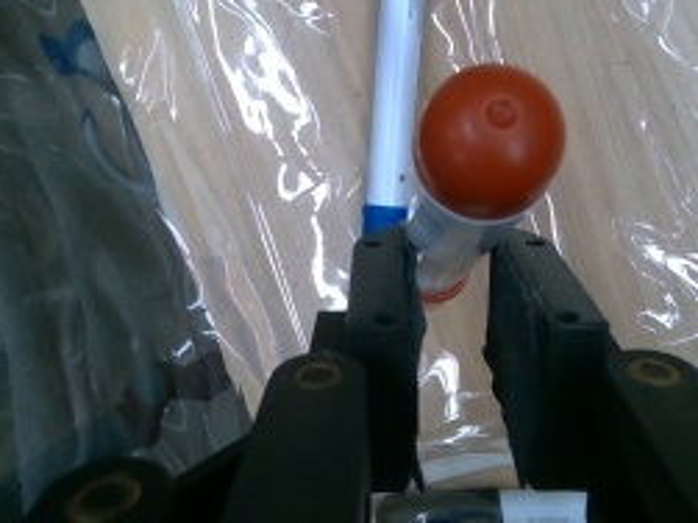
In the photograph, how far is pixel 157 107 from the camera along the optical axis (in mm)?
234

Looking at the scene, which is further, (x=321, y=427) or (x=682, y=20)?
(x=682, y=20)

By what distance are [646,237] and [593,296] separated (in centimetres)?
2.8

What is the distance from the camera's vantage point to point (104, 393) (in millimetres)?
265

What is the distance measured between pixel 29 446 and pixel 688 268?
0.848 ft

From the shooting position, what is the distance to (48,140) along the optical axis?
0.276 m

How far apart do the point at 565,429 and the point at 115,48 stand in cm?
22.1

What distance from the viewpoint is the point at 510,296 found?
0.288 feet

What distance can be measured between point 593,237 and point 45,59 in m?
0.248

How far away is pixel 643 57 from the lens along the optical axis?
0.201m

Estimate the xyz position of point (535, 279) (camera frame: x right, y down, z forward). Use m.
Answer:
(0.026, 0.003, 0.083)

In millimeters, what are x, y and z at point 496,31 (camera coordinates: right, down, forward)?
(53, -82, 208)

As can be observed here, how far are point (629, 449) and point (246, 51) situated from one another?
0.663 ft

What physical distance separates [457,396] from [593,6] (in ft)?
0.494

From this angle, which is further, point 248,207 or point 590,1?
point 248,207

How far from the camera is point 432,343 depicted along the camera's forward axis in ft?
0.755

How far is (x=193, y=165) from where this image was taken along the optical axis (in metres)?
0.236

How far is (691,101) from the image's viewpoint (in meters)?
0.200

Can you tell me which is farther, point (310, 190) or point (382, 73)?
point (310, 190)

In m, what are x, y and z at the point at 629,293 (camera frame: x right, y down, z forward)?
(0.103, 0.012, 0.214)

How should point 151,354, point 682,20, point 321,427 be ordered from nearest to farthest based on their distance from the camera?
point 321,427, point 682,20, point 151,354

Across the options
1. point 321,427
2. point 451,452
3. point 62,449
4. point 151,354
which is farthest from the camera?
point 151,354

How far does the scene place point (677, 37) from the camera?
0.198 m
